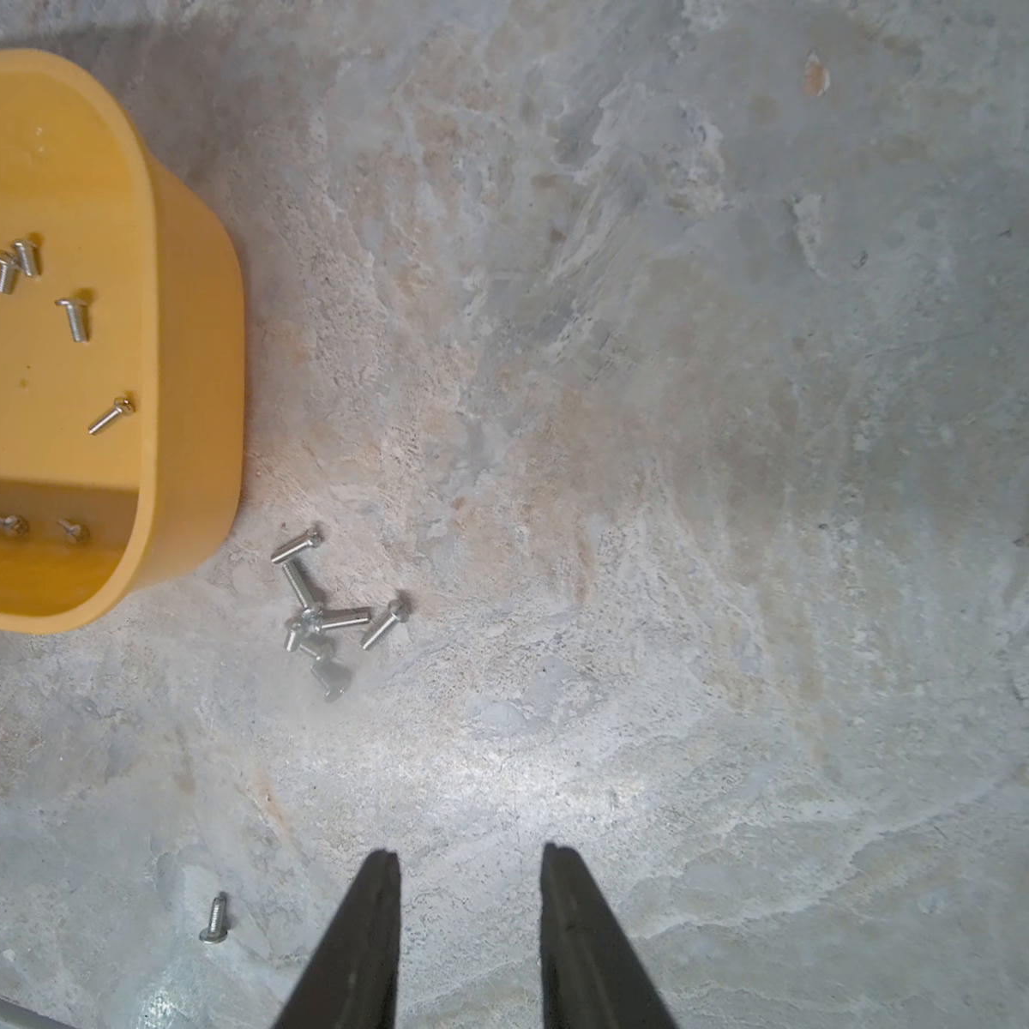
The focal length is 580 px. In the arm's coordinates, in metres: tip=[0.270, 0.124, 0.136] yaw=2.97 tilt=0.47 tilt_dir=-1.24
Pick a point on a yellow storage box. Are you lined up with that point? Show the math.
Yellow storage box: pixel (196, 356)
Where the gripper would land: (555, 668)
Error right in the picture ≈ -0.117 m
Error up in the picture ≈ 0.103 m
Picture right, in the arm's axes = (cos(yaw), sin(yaw)) = (cos(2.97), sin(2.97)) = (-0.985, 0.171)
Picture up, in the arm's axes = (-sin(yaw), cos(yaw)) = (-0.171, -0.985)
Move = error right × picture right + error up × picture up = -0.117 × (-0.985, 0.171) + 0.103 × (-0.171, -0.985) = (0.098, -0.121) m
New position = tip + move = (0.270, 0.124) + (0.098, -0.121) = (0.368, 0.003) m
Distance to move = √(0.098² + (-0.121)²) = 0.156 m
Lined up (within 0.02 m)? 0.156 ≥ 0.02, so no
